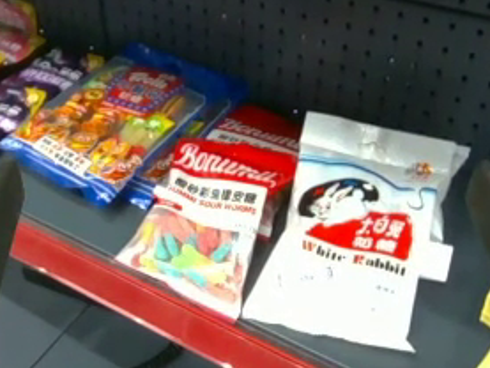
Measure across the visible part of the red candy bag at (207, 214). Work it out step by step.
Actual size ~ 10.0 cm
Edge pixels: (156, 195), (255, 233)
Apparent size = sqrt((255 - 156)**2 + (233 - 195)**2) = 106 px
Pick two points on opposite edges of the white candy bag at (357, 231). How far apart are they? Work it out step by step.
Actual size ~ 12.5 cm
Edge pixels: (288, 215), (436, 251)
Apparent size = sqrt((436 - 288)**2 + (251 - 215)**2) = 152 px
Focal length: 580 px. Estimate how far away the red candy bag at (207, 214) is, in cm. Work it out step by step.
Depth = focal length * actual size / apparent size = 580 * 10.0 / 106 = 54.7 cm
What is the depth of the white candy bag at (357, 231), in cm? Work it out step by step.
Depth = focal length * actual size / apparent size = 580 * 12.5 / 152 = 47.7 cm
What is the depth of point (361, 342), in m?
0.450
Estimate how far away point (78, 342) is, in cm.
91.7
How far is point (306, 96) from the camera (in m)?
0.661
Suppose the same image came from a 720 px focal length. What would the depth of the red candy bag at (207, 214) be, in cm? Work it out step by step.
Depth = focal length * actual size / apparent size = 720 * 10.0 / 106 = 67.9 cm
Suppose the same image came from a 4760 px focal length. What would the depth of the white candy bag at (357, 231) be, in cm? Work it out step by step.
Depth = focal length * actual size / apparent size = 4760 * 12.5 / 152 = 391.4 cm
